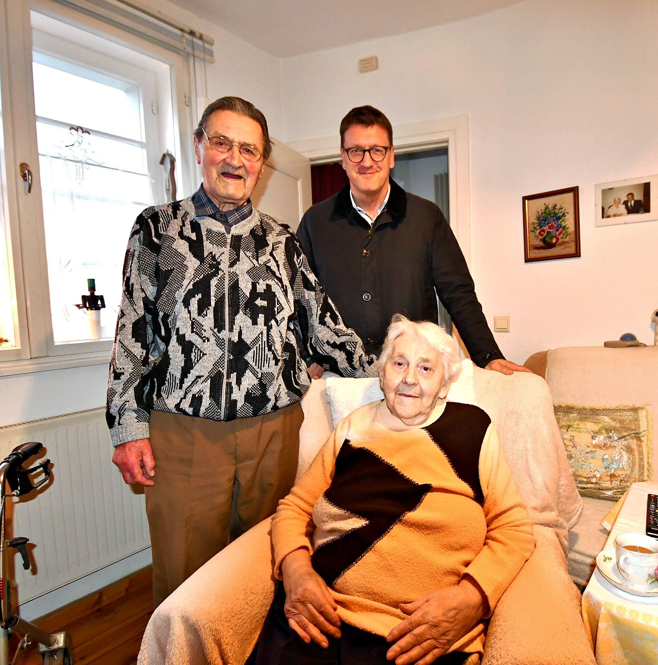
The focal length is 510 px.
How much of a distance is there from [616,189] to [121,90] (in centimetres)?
258

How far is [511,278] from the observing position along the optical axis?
293 centimetres

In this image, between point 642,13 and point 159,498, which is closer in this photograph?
point 159,498

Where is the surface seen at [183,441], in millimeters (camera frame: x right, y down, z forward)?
(-388, 290, 1355)

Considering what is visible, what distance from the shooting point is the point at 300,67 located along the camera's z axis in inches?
131

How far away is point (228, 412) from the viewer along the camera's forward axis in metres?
1.35

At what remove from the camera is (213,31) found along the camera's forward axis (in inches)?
113

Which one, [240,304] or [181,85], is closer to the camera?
[240,304]

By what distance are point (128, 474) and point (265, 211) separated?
1841mm

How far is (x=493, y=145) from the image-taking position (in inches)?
114

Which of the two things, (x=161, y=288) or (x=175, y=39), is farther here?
(x=175, y=39)

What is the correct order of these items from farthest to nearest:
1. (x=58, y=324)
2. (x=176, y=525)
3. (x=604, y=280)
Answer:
(x=604, y=280)
(x=58, y=324)
(x=176, y=525)

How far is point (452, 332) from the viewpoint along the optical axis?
3123 mm

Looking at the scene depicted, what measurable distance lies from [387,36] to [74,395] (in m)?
2.66

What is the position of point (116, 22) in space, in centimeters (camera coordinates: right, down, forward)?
(-98, -143, 234)

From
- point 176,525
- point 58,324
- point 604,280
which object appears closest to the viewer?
point 176,525

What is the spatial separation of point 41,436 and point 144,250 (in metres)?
1.09

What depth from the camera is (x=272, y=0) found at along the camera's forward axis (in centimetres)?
260

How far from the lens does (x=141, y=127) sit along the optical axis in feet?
8.65

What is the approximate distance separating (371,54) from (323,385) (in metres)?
2.43

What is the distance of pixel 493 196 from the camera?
294 centimetres

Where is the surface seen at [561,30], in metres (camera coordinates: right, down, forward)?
(1.22, -1.59, 2.67)

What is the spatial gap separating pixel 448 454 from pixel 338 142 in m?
2.52
